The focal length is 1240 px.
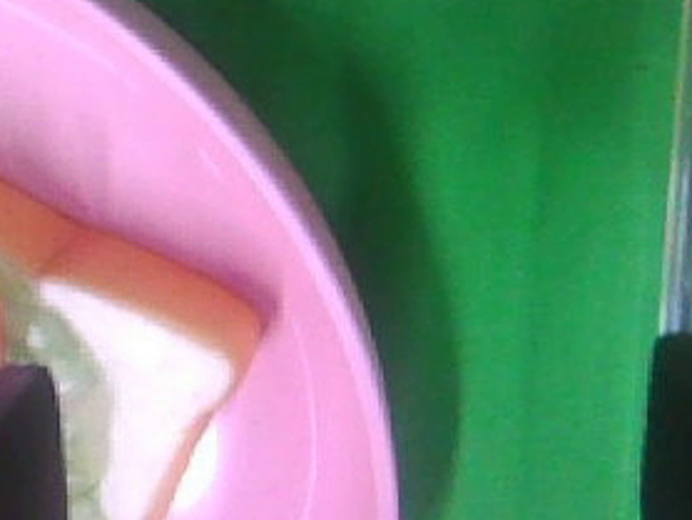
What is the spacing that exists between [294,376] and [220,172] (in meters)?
0.041

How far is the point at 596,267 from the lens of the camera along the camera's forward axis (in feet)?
0.742

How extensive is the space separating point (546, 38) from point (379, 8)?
1.16 inches

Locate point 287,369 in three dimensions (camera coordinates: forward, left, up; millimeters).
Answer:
(232, 11, -20)

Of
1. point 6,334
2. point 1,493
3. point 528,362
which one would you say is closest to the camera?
point 1,493

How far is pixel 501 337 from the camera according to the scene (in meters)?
0.234

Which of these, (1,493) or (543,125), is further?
(543,125)

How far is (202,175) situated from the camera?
221 mm

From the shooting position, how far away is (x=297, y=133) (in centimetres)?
22.6

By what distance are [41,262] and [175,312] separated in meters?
0.025

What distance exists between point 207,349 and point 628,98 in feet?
0.279

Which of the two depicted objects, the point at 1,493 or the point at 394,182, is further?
the point at 394,182

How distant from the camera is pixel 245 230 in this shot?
0.731ft

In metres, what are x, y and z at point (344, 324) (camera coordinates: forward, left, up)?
(0.196, 0.000, -0.010)

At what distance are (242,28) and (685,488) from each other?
134 mm

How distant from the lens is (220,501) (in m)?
0.249

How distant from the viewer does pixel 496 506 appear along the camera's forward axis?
0.811ft

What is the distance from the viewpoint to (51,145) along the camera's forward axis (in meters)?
0.225

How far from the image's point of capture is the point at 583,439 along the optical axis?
239 mm

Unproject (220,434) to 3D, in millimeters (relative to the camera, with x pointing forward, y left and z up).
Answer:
(241, 24, -33)

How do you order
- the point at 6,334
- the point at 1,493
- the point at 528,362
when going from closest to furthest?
the point at 1,493
the point at 6,334
the point at 528,362

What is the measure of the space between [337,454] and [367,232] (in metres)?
0.041

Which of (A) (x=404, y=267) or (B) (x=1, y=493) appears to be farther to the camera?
(A) (x=404, y=267)
